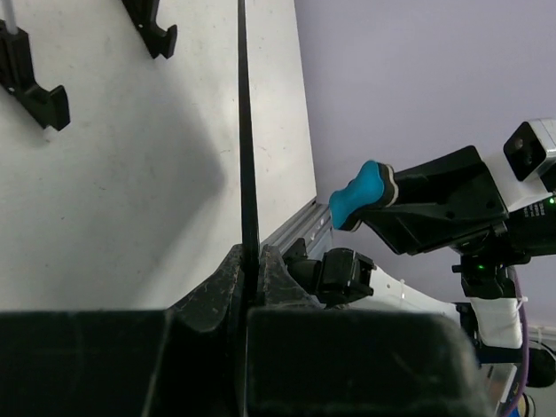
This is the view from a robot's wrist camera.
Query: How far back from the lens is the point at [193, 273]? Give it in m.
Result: 0.403m.
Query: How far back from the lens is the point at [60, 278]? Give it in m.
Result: 0.257m.
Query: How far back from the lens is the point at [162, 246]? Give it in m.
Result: 0.357m.
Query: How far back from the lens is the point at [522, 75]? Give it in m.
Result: 0.641m.
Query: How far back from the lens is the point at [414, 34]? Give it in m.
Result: 0.681m.
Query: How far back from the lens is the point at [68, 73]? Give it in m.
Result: 0.266m.
